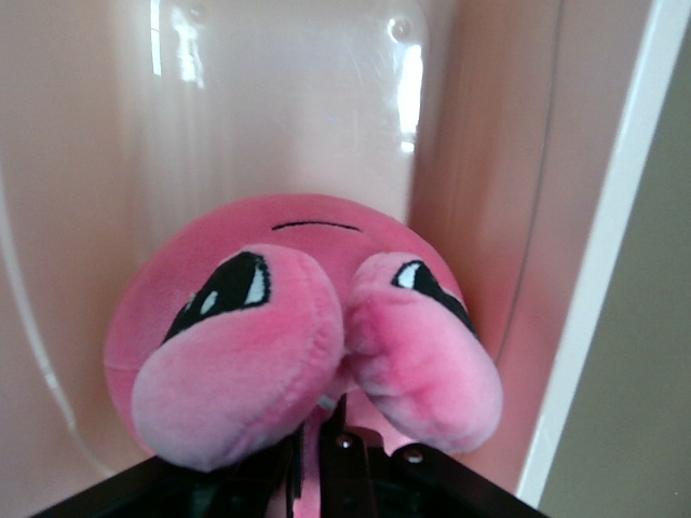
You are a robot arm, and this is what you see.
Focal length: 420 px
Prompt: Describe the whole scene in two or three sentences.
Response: A round pink plush toy with big black-and-white eyes and a thin curved mouth line sits inside a pale plastic container. A black gripper reaches in from the bottom of the view, close to the toy. A plain greyish-green surface is visible to the right, beyond the container's edge.

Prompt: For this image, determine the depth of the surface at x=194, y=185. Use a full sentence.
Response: In camera coordinates, the surface at x=194, y=185 has a depth of 26.0 centimeters.

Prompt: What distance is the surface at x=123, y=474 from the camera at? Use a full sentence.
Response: In this image, the depth of the surface at x=123, y=474 is roughly 10.3 centimeters.

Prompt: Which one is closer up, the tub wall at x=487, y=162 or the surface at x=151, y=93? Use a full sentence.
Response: When the tub wall at x=487, y=162 and the surface at x=151, y=93 are compared by distance to the camera, the closer is the tub wall at x=487, y=162.

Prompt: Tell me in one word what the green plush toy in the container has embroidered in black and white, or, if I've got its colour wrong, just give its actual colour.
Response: Pink

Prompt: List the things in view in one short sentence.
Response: A pink plush toy, a pale plastic container, a black gripper and a greyish-green surface are in view.

